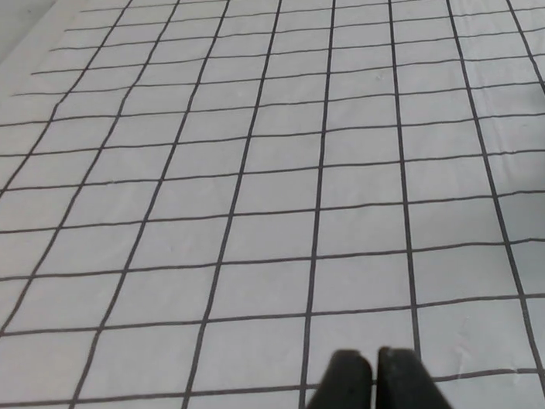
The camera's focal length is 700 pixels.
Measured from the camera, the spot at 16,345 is 0.329 metres away.
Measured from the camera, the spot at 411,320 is 0.298 metres away.
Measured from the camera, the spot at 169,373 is 0.299 metres away.
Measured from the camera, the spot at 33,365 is 0.318 metres away.
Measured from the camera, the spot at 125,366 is 0.307 metres away.
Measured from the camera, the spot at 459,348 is 0.281 metres away.
